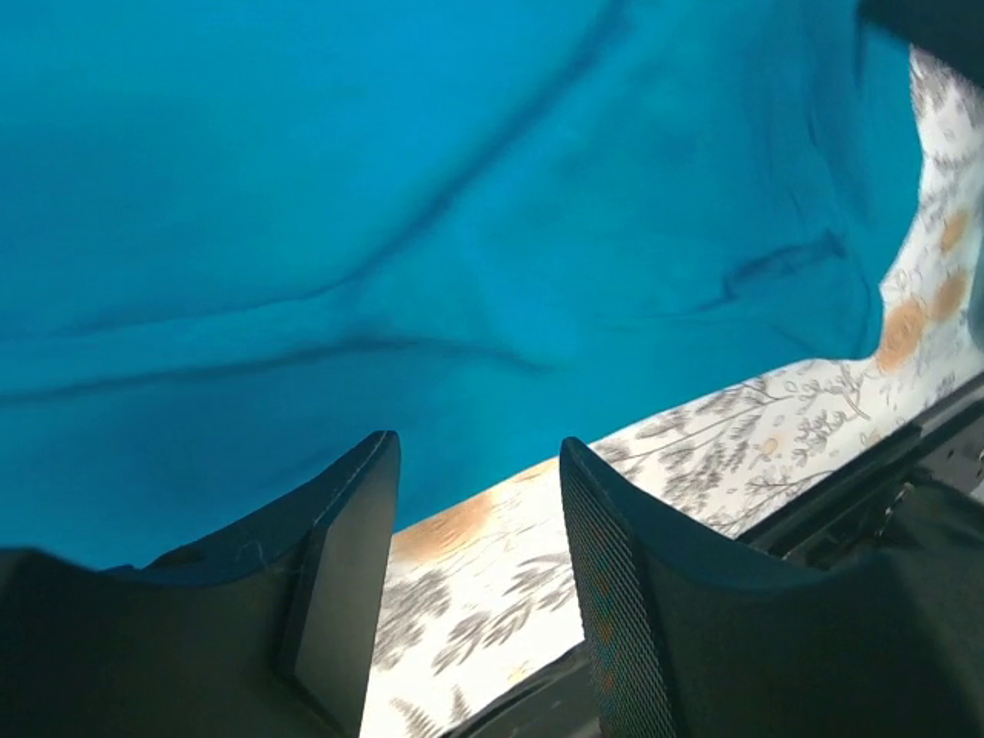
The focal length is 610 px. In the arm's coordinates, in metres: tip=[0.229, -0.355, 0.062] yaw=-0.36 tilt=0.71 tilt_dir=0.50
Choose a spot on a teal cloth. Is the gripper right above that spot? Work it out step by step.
Teal cloth: at (489, 231)
Spot straight below the gripper: (409, 391)
Offset right in the picture ≈ 0.022 m
Offset up in the picture ≈ 0.048 m
Picture right, in the arm's axes = (cos(yaw), sin(yaw)) = (cos(-0.36), sin(-0.36)) = (0.936, -0.352)
Picture up, in the arm's axes = (-sin(yaw), cos(yaw)) = (0.352, 0.936)
Move = offset right · picture right + offset up · picture up = 0.022 · (0.936, -0.352) + 0.048 · (0.352, 0.936) = (0.037, 0.037) m
New position = tip + move = (0.229, -0.355) + (0.037, 0.037) = (0.266, -0.318) m
Length of the move = √(0.037² + 0.037²) = 0.052 m
Lined up (within 0.02 m)? 0.052 ≥ 0.02, so no
